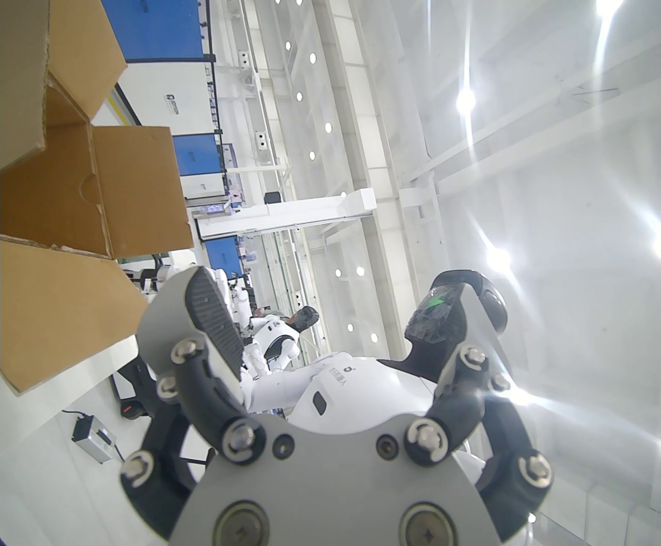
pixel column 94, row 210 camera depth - 37.4 cm
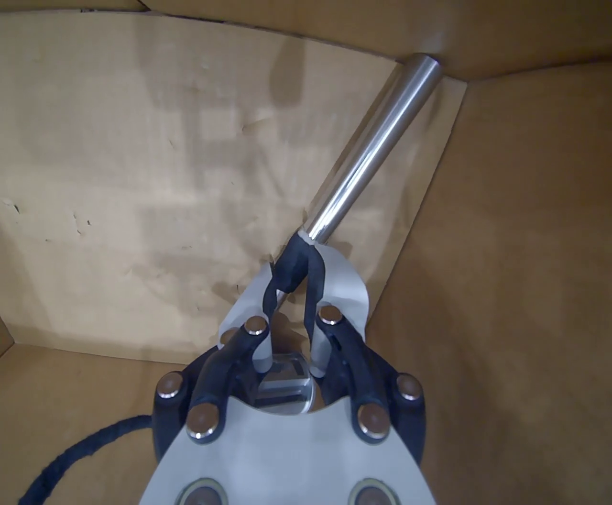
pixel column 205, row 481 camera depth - 5.1 cm
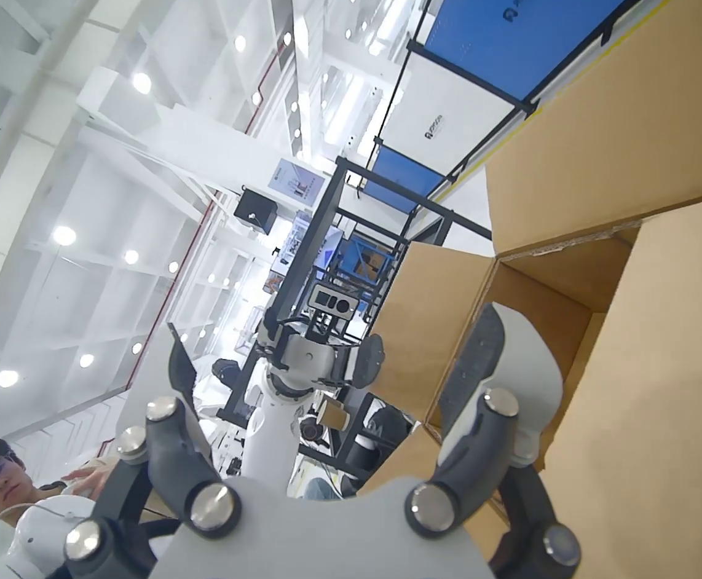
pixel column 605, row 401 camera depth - 17.4 cm
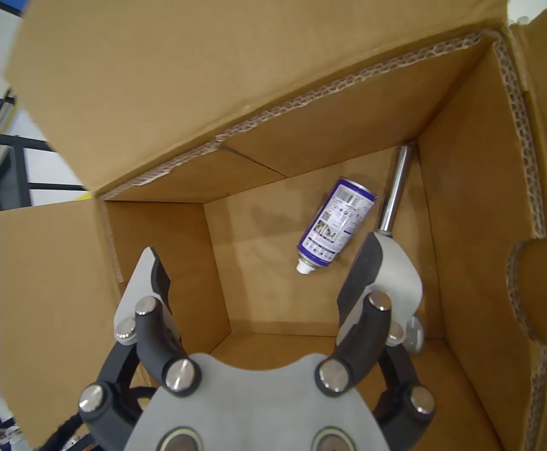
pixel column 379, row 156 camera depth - 22.5 cm
